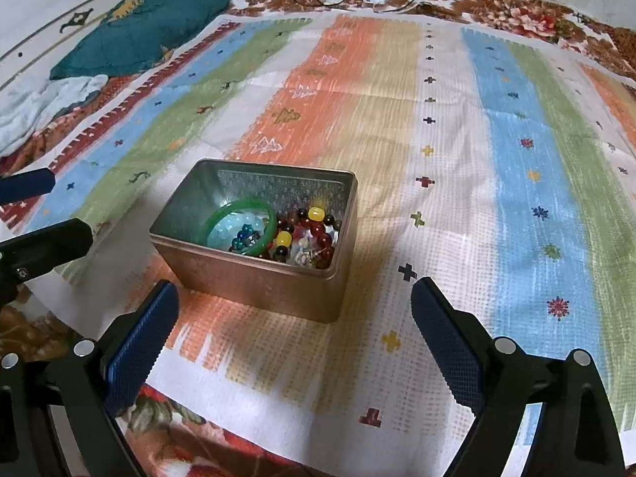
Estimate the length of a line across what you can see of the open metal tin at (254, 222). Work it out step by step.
Real size ≈ 11.5 cm
Edge pixels: (239, 303), (266, 163)
Apparent size = √((266 - 239)² + (303 - 163)²) = 143 px
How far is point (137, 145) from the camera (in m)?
0.425
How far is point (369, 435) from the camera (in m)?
0.146
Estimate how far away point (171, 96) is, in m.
0.521
